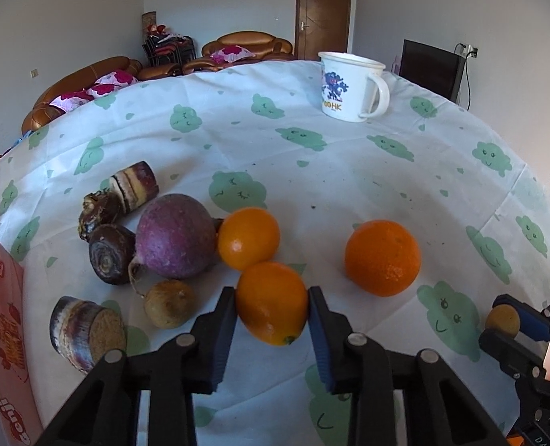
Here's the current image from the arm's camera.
How far from the camera would you say the spot at x=237, y=71 is?
(A) 345 millimetres
(B) 555 millimetres
Answer: (A) 345 millimetres
How far from the camera would you say the spot at x=313, y=133 is?
(A) 281 millimetres
(B) 151 millimetres
(C) 522 millimetres
(D) 81 millimetres
Answer: (A) 281 millimetres
How far from the camera would you say the spot at x=92, y=162 is?
(A) 247 millimetres
(B) 927 millimetres
(C) 479 millimetres
(D) 128 millimetres
Answer: (A) 247 millimetres
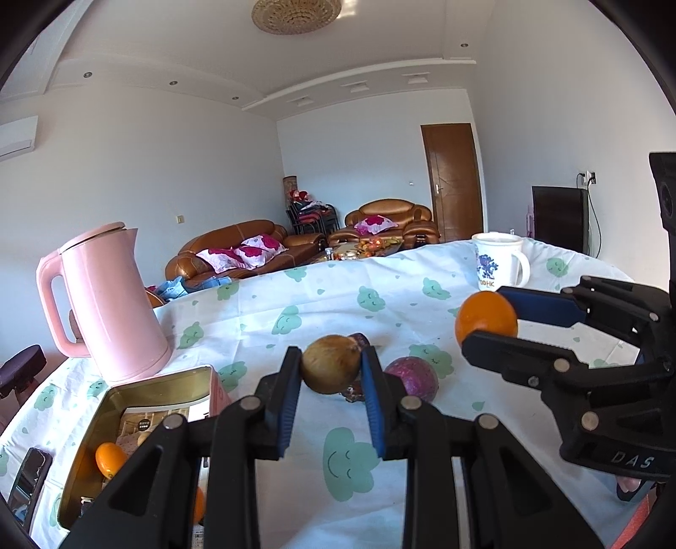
How far from the camera would you say the spot at x=492, y=110 is?
(A) 2389 millimetres
(B) 1567 millimetres
Answer: (A) 2389 millimetres
How far from the camera would you say the spot at x=374, y=252 is?
(A) 574 millimetres
(B) 4053 millimetres
(C) 2112 millimetres
(D) 1101 millimetres
Answer: (C) 2112 millimetres
How far from the camera would you say the spot at x=369, y=168 is?
(A) 4013 millimetres
(B) 9714 millimetres
(C) 6244 millimetres
Answer: (A) 4013 millimetres
